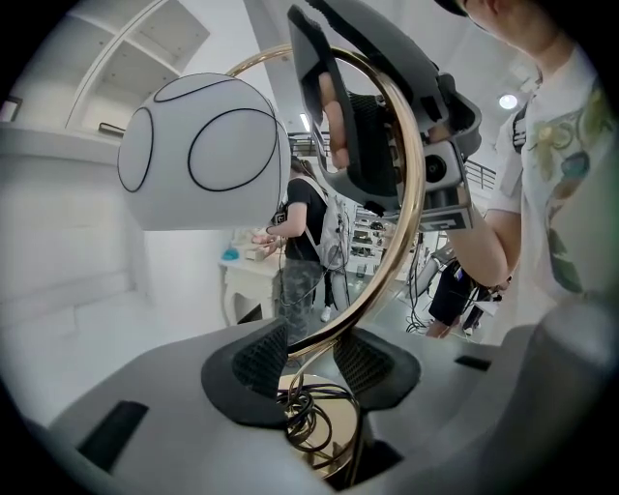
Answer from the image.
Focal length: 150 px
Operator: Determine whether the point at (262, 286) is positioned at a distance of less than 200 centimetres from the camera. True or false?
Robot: true
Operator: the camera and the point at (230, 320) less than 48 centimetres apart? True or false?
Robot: false
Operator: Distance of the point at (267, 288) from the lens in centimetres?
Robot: 90.3
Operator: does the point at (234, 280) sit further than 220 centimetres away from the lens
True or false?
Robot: false
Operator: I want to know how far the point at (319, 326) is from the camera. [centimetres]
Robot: 159.1
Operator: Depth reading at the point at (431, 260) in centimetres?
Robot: 100.2
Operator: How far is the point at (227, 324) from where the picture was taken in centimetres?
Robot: 107.6
